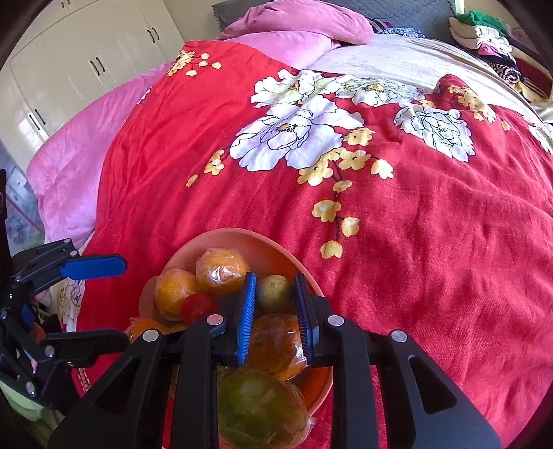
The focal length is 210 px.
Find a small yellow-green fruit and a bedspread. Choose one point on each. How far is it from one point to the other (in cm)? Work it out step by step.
Small yellow-green fruit: at (275, 294), depth: about 11.5 cm
Bedspread: at (414, 241), depth: about 11.9 cm
Offset in the image plane: about 9.7 cm
Depth offset = 11.9 - 11.5 = 0.4 cm
Total distance = sqrt(offset in the image plane^2 + depth offset^2) = sqrt(9.7^2 + 0.4^2) = 9.7 cm
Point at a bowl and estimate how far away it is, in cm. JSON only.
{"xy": [276, 247], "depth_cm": 13.8}
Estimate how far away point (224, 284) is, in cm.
12.9
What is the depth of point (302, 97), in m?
0.293
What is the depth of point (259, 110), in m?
0.302
